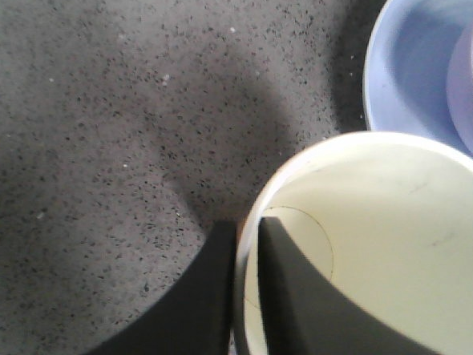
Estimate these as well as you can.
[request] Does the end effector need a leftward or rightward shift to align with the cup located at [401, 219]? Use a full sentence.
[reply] From the hand's current position, the cup located at [401, 219] is to the right.
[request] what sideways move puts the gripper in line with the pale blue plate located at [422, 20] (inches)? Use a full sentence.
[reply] Compared with the fingertips, the pale blue plate located at [422, 20] sits off to the side by 4.7 inches right.
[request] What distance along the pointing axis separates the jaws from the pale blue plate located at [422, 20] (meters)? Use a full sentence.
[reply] The pale blue plate located at [422, 20] lies ahead of the gripper tips, along the gripper axis, by 0.172 meters.
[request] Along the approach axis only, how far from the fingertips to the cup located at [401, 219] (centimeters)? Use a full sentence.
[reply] For the fingertips to be even with the cup located at [401, 219], the arm must advance 2.8 centimeters.
